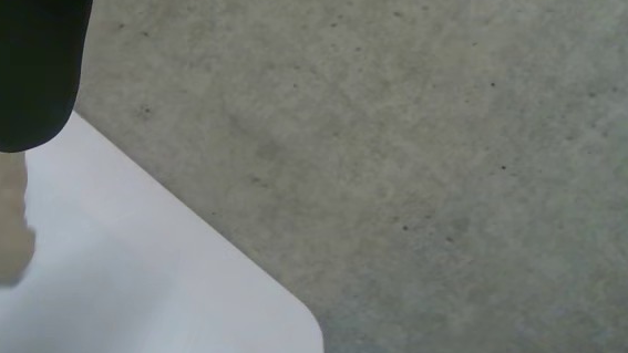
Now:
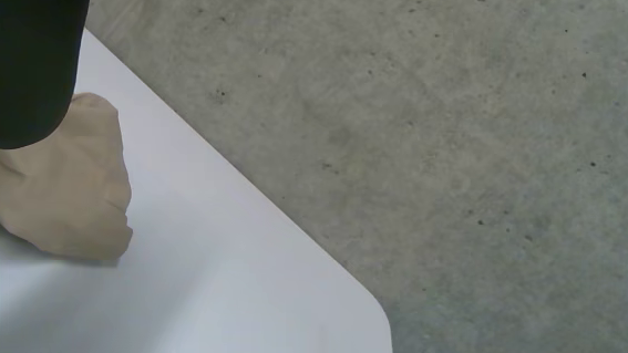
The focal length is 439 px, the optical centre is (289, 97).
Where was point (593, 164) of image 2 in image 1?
[503, 167]
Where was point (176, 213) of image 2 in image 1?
[93, 239]
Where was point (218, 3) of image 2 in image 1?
[140, 18]
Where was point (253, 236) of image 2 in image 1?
[179, 256]
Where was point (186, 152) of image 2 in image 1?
[108, 172]
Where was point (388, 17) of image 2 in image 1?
[311, 31]
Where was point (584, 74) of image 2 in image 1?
[492, 84]
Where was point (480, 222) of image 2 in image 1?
[404, 228]
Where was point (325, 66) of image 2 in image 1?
[250, 81]
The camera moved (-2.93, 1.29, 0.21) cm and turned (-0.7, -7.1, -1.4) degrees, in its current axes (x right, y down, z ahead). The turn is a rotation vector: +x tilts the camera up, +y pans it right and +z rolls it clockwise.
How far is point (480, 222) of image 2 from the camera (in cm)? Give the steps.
Match in image 1: (404, 228)
Lens distortion: small
With the camera's turn undone = (404, 228) rotated by (0.7, 7.1, 1.4) degrees = (460, 231)
Parallax in x = 460 - 480 = -20 px
Pixels from centre = 460 - 289 = 171 px
Depth = (focal length * move right - pixels from centre * move ahead) / parallax = (439 * (-2.93) - 171 * 0.21) / (-20) = (-1286.27 - 35.91) / (-20) = -1322.18 / (-20) = 66.1 cm
